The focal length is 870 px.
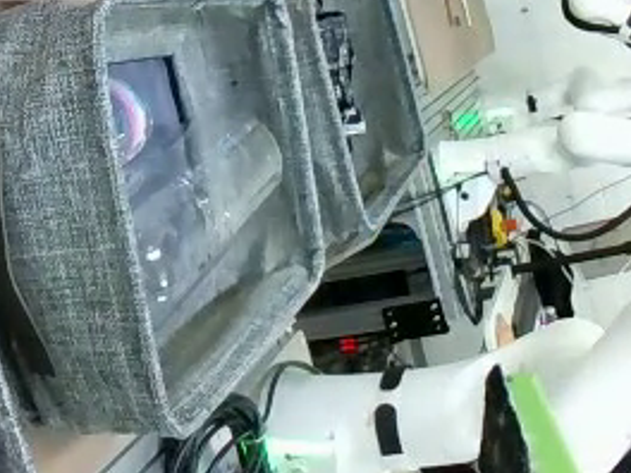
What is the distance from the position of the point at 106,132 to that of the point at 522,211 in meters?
2.300

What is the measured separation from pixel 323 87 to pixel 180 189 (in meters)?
0.167

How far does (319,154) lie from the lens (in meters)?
0.724

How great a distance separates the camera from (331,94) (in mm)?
711

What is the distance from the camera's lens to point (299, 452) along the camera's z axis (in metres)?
0.932

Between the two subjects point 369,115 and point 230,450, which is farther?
point 369,115

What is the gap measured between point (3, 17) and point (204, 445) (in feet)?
1.814

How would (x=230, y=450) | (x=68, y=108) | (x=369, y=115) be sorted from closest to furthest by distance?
(x=68, y=108), (x=230, y=450), (x=369, y=115)

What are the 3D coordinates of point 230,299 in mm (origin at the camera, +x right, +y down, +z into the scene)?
(-59, 45, 611)

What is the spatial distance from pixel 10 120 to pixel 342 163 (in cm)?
39.4

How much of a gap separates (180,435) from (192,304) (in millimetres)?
190

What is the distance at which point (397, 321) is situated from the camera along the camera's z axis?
228.9 centimetres

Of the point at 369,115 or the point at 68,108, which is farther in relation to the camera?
the point at 369,115

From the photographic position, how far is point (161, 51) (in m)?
0.598

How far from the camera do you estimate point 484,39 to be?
2.837m

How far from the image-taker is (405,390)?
36.51 inches

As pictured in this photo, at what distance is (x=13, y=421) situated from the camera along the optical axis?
1.082 feet

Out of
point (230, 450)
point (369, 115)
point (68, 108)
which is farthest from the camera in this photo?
point (369, 115)

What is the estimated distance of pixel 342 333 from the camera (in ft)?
7.807

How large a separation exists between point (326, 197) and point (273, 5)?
19.2 centimetres

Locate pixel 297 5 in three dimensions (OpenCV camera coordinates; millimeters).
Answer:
(-13, -188, 694)

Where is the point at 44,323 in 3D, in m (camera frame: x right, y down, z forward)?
(-0.126, 0.042, 0.391)
